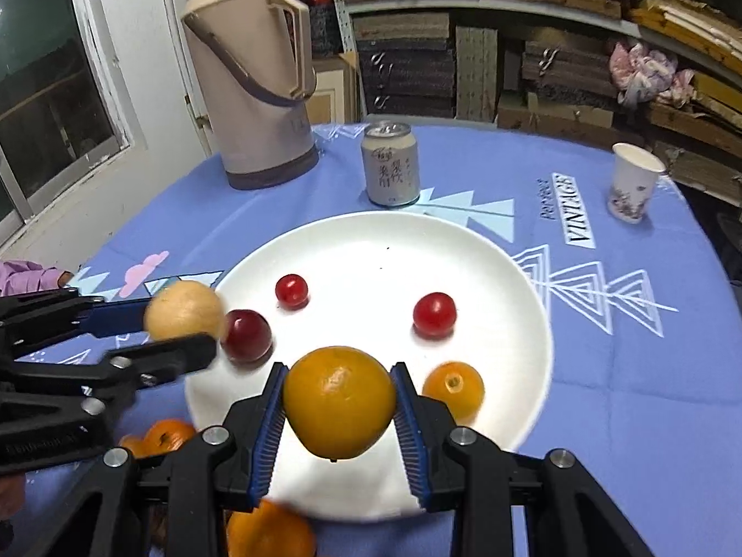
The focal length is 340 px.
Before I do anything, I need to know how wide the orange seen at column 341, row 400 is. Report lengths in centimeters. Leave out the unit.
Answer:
3.6
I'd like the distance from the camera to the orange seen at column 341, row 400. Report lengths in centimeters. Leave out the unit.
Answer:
9.7
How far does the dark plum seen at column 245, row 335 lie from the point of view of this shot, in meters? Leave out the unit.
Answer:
0.228
